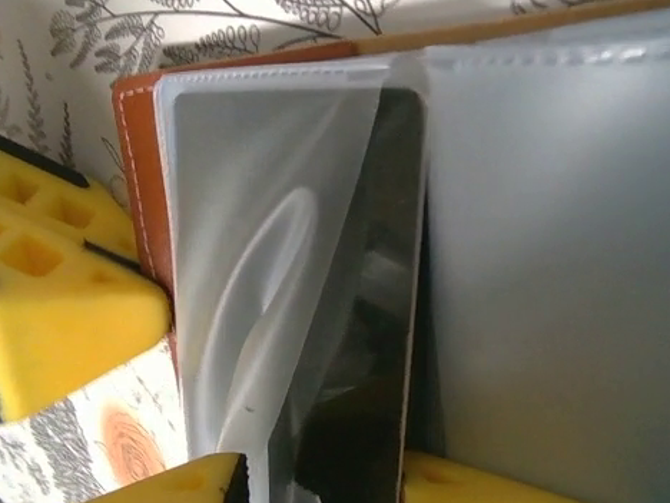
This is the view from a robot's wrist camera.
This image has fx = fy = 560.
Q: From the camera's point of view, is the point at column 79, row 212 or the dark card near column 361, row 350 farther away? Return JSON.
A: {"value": "point at column 79, row 212"}
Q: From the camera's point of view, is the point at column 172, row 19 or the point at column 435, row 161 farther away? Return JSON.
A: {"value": "point at column 172, row 19"}
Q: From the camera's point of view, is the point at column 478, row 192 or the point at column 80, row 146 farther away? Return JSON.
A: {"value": "point at column 80, row 146"}
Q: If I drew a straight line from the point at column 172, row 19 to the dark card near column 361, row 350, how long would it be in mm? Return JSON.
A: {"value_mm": 77}
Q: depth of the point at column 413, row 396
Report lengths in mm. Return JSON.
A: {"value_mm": 85}
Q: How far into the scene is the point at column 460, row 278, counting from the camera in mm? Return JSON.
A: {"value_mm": 75}
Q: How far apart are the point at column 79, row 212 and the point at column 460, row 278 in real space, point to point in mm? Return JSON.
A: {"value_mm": 98}
